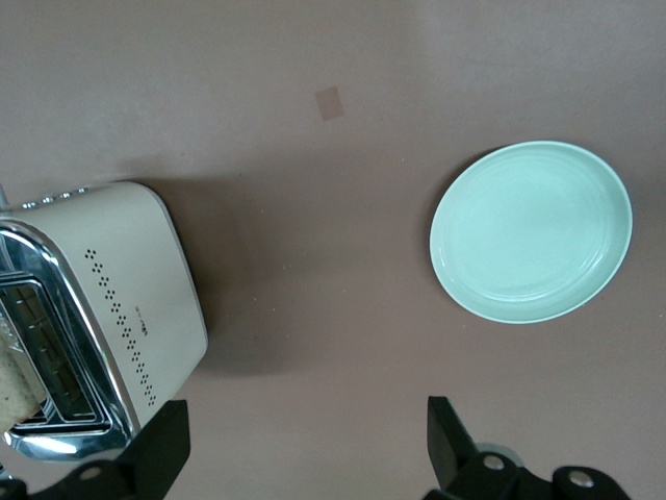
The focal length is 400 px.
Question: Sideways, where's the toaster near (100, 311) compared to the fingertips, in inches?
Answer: Left by 7.6 inches

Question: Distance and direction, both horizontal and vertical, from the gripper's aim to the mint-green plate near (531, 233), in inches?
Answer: Right by 8.6 inches, up by 2.4 inches

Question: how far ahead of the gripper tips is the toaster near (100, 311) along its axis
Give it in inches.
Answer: 7.1 inches

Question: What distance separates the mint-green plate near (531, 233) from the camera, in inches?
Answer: 16.9 inches

